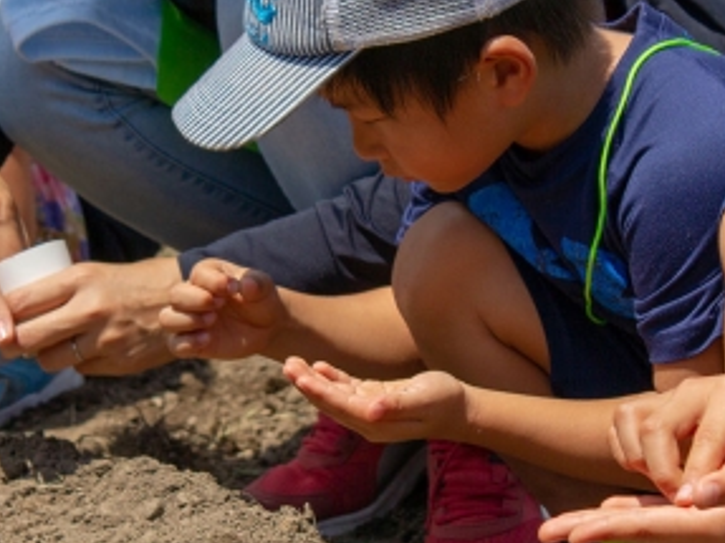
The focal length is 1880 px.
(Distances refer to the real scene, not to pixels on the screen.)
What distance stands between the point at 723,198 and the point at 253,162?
3.51ft

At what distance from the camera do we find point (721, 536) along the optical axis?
5.63 ft

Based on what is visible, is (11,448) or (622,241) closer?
(622,241)

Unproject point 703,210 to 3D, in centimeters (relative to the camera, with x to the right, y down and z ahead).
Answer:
(40, -7, 223)

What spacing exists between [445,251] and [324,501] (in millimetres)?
561

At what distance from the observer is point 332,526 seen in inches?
113

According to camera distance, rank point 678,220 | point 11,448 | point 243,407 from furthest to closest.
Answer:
point 243,407 > point 11,448 > point 678,220

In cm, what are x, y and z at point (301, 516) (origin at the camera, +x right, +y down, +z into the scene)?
(-8, 33, 257)

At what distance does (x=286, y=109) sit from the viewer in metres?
2.20

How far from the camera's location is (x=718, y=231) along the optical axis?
2.23 m

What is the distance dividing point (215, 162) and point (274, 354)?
569 millimetres

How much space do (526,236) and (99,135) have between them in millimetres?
914

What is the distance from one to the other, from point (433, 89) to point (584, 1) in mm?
246

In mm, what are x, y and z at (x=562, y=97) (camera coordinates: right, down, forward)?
(246, -215, 2326)

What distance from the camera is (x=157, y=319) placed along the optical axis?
8.57ft

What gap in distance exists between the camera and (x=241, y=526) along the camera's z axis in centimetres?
251

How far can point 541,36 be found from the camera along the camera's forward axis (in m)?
2.30

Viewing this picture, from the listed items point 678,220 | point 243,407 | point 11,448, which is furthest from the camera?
point 243,407

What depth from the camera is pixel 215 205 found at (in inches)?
122

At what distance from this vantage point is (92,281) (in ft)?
8.67

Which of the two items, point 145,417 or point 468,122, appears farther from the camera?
point 145,417

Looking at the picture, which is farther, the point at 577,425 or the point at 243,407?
the point at 243,407

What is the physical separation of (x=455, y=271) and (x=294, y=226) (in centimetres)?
33
